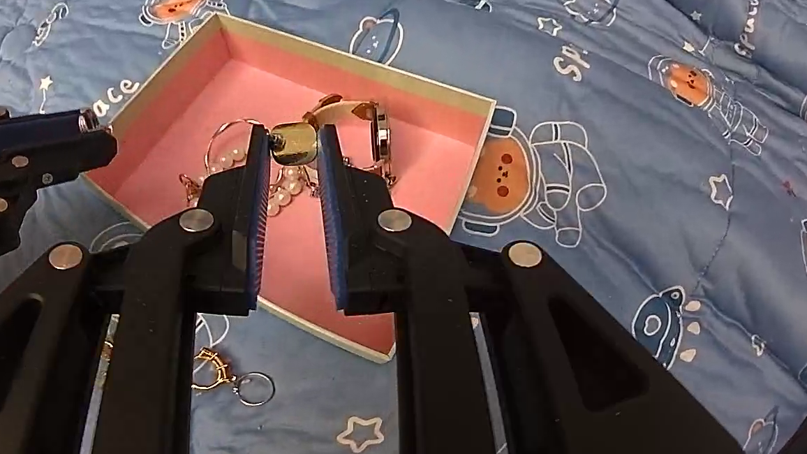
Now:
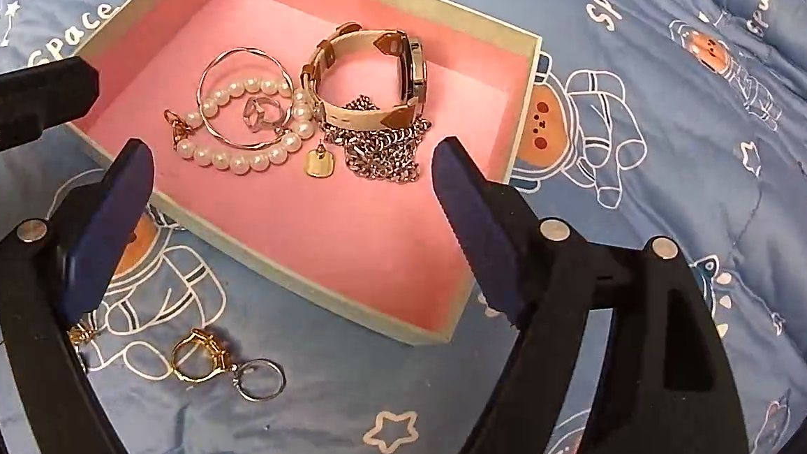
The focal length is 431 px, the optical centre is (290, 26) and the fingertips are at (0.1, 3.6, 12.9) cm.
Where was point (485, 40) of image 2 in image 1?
[448, 105]
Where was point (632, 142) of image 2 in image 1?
[592, 185]
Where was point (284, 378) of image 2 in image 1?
[274, 387]
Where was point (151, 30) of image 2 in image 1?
[167, 105]
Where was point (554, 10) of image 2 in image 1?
[521, 67]
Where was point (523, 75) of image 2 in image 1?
[478, 135]
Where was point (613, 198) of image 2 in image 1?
[574, 237]
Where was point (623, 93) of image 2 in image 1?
[585, 140]
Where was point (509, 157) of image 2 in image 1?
[457, 206]
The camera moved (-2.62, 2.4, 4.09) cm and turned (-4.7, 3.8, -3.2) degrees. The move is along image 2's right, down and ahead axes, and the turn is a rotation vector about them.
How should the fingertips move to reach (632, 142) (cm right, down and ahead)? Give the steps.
Same point in image 1: (592, 185)
Lens distortion: too large to triangulate
Depth ≈ 17.4 cm
Right of the camera ≈ 18.7 cm
Down from the camera ≈ 6.4 cm
From the fingertips = (right, down, depth) - fingertips = (18.7, 6.4, 17.4) - (0.1, 3.6, 12.9) = (18.6, 2.8, 4.5) cm
Between the fingers? no
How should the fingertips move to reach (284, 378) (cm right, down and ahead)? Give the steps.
Same point in image 1: (274, 387)
Lens distortion: too large to triangulate
Depth ≈ 13.1 cm
Right of the camera ≈ -0.3 cm
Down from the camera ≈ 14.3 cm
From the fingertips = (right, down, depth) - fingertips = (-0.3, 14.3, 13.1) - (0.1, 3.6, 12.9) = (-0.4, 10.7, 0.2) cm
Between the fingers? no
